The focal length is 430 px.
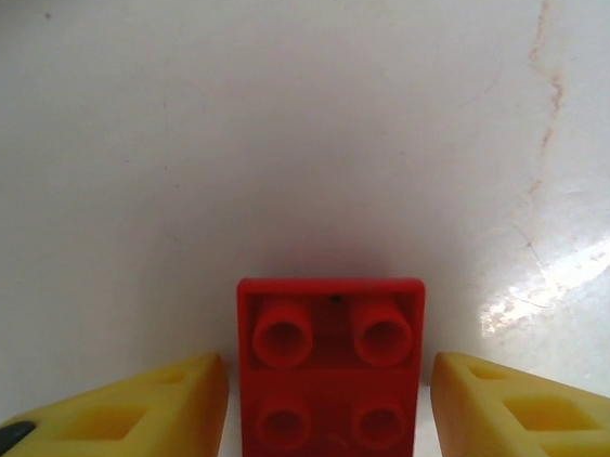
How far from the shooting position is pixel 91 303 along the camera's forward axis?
0.09 meters

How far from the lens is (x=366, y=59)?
0.259 ft

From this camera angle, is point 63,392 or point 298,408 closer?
point 298,408

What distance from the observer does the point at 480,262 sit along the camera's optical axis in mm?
90

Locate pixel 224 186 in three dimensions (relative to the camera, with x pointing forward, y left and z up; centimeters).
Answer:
(8.5, 1.6, 0.8)

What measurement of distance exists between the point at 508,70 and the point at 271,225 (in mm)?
56

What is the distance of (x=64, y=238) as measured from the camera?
8.7cm

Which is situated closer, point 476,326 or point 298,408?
point 298,408

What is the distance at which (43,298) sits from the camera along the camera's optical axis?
9.1 cm

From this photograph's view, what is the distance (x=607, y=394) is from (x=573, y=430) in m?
0.05

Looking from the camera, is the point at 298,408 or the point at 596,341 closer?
the point at 298,408

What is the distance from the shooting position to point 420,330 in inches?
2.84

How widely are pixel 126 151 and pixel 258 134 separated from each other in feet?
0.09

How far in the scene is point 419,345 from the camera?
7.2 cm

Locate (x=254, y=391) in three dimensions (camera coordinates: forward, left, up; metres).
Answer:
(0.074, 0.009, -0.028)

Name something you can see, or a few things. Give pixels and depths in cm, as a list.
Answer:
- loose red brick (331, 337): 7.8 cm

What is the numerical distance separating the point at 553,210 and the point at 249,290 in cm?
6.5

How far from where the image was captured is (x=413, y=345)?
0.07 m
